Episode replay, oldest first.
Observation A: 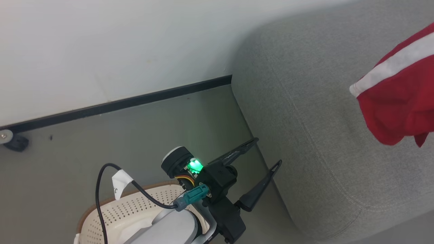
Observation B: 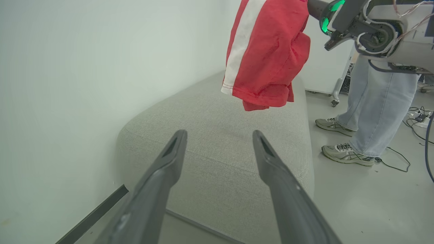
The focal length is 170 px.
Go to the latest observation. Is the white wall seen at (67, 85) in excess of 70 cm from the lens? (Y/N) N
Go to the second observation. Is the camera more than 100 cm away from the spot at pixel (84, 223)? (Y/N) N
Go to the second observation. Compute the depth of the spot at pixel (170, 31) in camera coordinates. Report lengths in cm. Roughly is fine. 63 cm
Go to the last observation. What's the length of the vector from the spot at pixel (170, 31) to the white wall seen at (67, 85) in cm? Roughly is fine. 40 cm
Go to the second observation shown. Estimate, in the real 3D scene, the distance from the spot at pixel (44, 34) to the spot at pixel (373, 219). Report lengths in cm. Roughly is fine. 112 cm
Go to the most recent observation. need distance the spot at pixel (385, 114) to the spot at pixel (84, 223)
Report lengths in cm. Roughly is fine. 124 cm
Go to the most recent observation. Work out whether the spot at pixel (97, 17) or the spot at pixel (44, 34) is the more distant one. The spot at pixel (97, 17)
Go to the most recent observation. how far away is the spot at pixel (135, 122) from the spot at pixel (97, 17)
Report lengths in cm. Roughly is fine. 28 cm
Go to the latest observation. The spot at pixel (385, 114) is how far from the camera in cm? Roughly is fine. 70 cm
